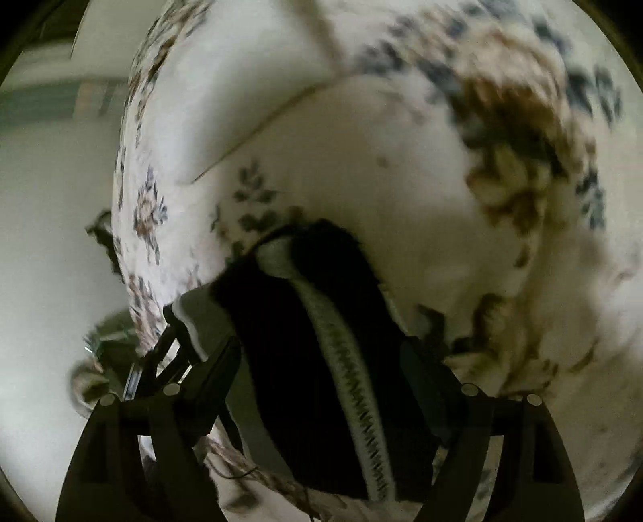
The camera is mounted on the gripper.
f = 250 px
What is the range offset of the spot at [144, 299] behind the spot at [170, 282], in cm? My estimate is 15.0 centimeters.
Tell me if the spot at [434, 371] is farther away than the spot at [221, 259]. no
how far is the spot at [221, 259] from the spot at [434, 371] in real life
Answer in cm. It comes to 23.0 centimeters.
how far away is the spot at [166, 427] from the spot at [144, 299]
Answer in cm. Straight line: 59.9 centimeters.
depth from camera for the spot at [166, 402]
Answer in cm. I'd say 6.2 centimeters.
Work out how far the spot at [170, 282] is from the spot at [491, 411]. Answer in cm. It comes to 42.4 centimeters.
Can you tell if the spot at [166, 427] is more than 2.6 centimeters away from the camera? yes
